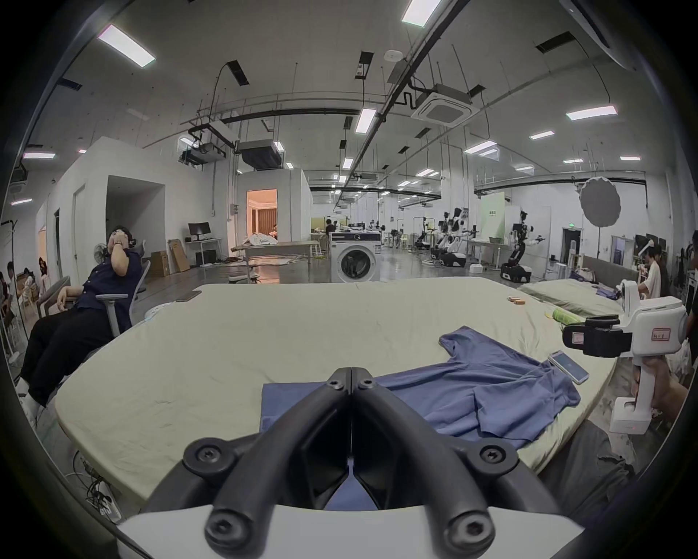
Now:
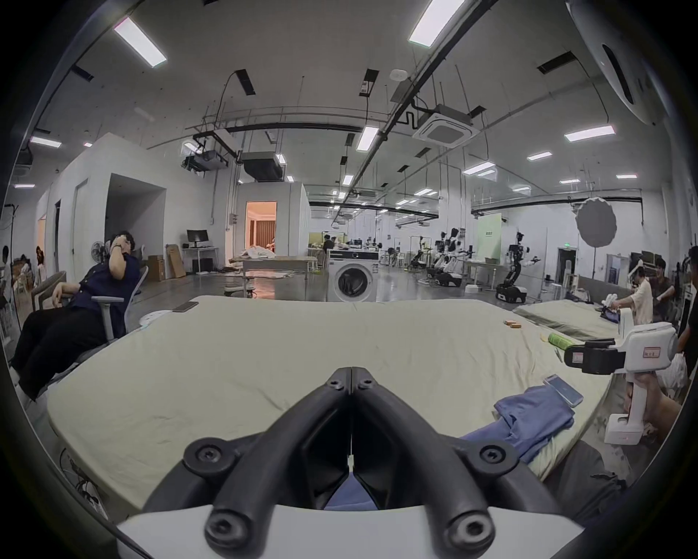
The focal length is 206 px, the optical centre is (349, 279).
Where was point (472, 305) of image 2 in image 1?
[476, 282]
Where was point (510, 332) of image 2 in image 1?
[514, 308]
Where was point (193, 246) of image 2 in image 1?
[195, 239]
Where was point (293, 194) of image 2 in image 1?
[293, 181]
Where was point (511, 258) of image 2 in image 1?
[515, 237]
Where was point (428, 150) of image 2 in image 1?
[428, 131]
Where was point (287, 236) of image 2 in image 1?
[289, 222]
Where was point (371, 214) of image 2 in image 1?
[373, 197]
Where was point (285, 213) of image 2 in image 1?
[286, 200]
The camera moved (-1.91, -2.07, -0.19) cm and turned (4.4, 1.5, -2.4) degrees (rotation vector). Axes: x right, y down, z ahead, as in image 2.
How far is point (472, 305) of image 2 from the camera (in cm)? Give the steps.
In image 1: (476, 282)
Lens distortion: too large to triangulate
Depth by eye ≈ 124.8 cm
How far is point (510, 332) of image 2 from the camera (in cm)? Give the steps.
In image 1: (514, 308)
Lens distortion: too large to triangulate
Depth by eye ≈ 77.4 cm
